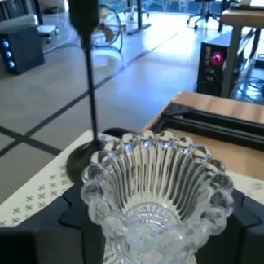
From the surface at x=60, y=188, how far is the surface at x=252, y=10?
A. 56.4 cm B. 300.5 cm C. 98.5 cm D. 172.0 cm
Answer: D. 172.0 cm
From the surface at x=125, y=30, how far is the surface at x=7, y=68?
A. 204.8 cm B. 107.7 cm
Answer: A. 204.8 cm
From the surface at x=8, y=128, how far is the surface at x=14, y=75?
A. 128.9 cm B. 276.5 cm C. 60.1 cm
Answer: A. 128.9 cm
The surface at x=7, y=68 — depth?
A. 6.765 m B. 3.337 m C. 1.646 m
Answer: B. 3.337 m
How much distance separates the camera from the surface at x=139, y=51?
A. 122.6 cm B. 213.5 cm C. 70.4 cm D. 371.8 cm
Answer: D. 371.8 cm
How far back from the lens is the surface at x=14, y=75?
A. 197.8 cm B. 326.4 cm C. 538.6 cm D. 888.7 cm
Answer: B. 326.4 cm
